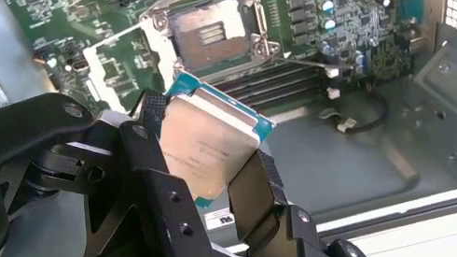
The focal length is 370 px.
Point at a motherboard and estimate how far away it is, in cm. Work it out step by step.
Location: (120, 11)
Endpoints: (18, 21), (396, 21)
Size in pixels = 396 − 18 = 378 px
Physical size ≈ 30.5 cm
Distance = focal length × physical size ÷ size in pixels = 370 × 30.5 ÷ 378 = 29.9 cm
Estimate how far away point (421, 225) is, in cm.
22.3
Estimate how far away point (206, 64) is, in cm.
31.0
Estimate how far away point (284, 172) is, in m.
0.289
